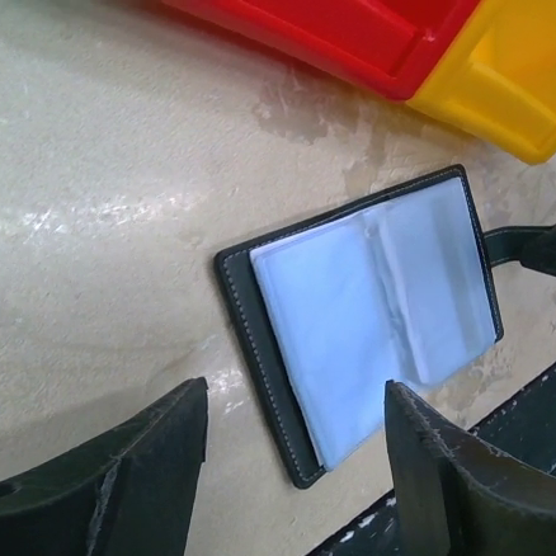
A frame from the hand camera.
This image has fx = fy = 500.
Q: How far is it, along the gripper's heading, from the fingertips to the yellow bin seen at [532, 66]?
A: About 21.0 cm
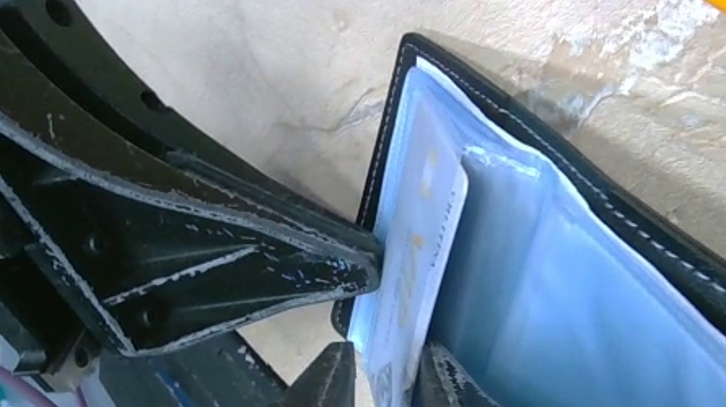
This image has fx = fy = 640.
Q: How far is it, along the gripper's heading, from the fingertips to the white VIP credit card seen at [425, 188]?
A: About 4.0 cm
